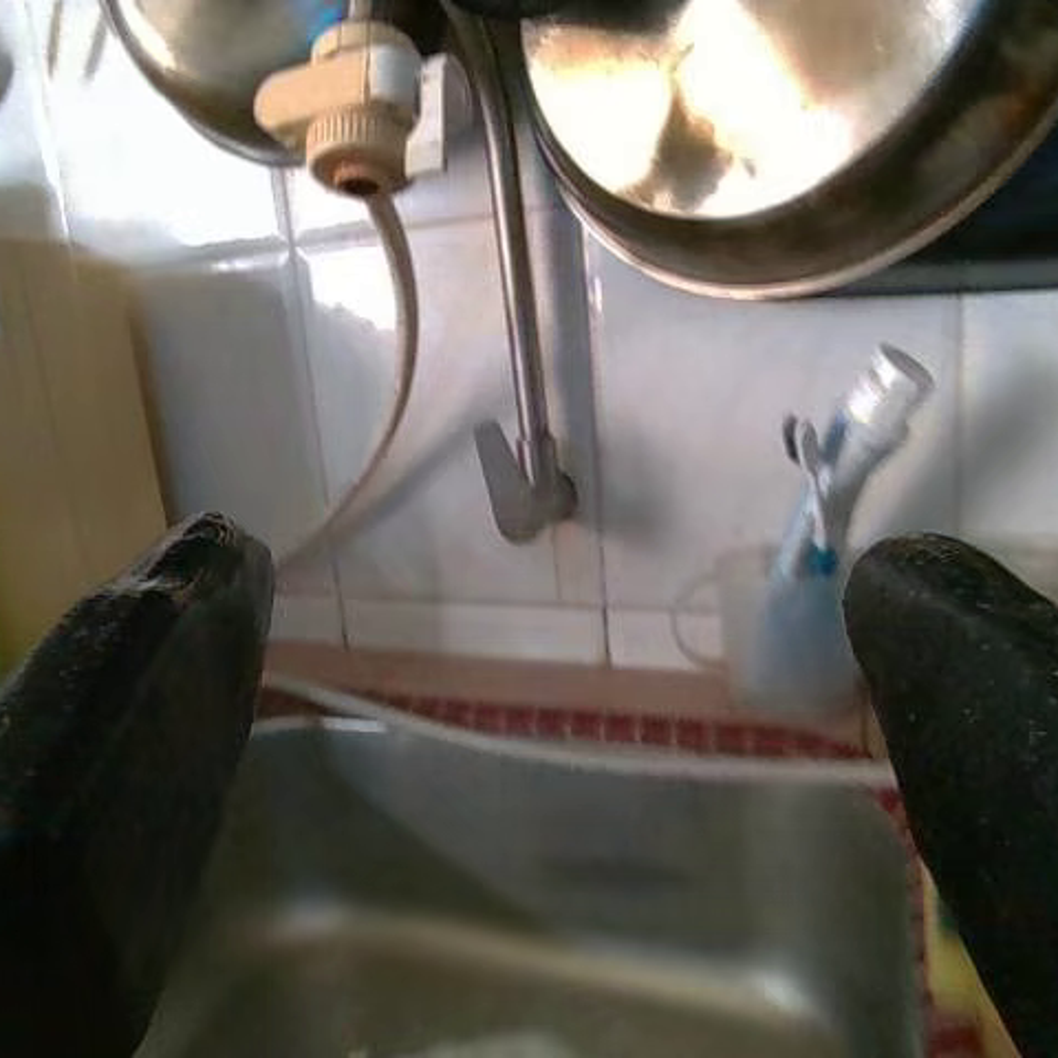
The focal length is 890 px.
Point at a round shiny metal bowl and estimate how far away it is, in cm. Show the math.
Pixel: (754, 148)
Edges: (543, 148), (1032, 148)
Apparent span = 1032 − 543 = 489 px
True span ≈ 21.1 cm
Distance from the camera = focal length × true span ÷ apparent span = 890 × 21.1 ÷ 489 = 38.4 cm
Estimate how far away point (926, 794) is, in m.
0.085
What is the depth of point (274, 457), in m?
0.594
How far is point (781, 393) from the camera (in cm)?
46.5
